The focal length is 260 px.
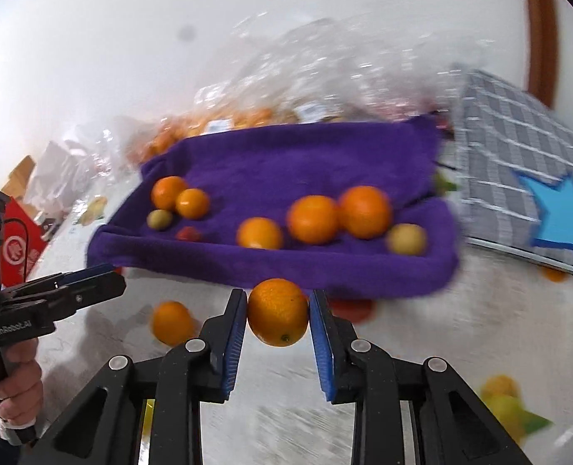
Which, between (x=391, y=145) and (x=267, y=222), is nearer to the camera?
(x=267, y=222)

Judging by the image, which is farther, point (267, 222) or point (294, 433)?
point (267, 222)

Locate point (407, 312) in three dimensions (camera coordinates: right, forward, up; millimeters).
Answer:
(83, 157, -55)

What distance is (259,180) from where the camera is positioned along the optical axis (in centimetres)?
29.1

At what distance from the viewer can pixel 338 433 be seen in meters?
0.11

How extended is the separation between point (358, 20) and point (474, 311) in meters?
0.36

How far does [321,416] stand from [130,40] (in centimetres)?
65.2

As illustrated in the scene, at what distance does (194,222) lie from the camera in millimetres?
260

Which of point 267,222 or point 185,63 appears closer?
point 267,222

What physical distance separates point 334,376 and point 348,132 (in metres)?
0.28

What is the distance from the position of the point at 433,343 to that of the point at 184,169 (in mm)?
354

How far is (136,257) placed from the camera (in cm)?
22.3

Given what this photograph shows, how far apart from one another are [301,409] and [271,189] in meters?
0.21

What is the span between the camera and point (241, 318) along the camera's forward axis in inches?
3.90

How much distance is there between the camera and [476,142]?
211mm

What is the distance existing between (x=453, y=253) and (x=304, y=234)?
109mm

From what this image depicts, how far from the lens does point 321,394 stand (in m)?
0.13

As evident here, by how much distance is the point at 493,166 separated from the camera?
20.5 cm

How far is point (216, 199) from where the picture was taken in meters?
0.28

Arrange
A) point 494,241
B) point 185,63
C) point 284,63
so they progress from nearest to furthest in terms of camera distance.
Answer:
1. point 494,241
2. point 284,63
3. point 185,63

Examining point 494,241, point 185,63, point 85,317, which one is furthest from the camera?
point 185,63

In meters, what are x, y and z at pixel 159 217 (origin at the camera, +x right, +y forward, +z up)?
(-0.135, 0.252, 0.016)

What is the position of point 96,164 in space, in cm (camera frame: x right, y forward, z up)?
(-33.8, 35.8, 12.2)
